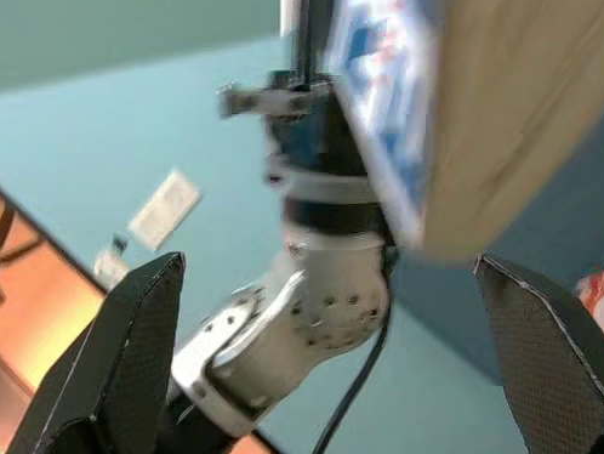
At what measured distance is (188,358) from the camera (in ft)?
0.83

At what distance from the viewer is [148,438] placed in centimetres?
8.3

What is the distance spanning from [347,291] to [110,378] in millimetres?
167

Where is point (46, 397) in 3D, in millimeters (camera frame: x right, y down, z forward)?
(-36, 24, 70)

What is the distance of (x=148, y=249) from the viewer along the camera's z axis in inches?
41.12

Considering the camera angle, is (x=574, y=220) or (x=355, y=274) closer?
(x=355, y=274)

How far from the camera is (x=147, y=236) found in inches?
41.17

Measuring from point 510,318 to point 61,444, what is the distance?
82 mm

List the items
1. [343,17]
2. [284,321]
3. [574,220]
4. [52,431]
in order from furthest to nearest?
1. [574,220]
2. [284,321]
3. [343,17]
4. [52,431]

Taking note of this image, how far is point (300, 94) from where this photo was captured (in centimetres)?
18.9

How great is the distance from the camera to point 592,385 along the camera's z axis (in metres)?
0.07

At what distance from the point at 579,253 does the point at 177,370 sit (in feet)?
2.71

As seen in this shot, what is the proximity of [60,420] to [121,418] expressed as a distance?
1.0cm

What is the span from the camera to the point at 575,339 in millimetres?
79

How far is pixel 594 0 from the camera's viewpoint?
0.09 metres

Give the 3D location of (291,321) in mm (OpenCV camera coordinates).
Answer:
(-5, 45, 239)

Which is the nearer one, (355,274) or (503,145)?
(503,145)

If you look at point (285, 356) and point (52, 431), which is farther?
point (285, 356)

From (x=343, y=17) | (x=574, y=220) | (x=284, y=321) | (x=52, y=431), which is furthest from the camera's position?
(x=574, y=220)

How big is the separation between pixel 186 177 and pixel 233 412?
0.85 m

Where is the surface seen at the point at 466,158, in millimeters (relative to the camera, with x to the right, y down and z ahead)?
(35, -15, 105)

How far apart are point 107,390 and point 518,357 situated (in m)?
0.07

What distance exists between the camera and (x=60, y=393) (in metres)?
0.07
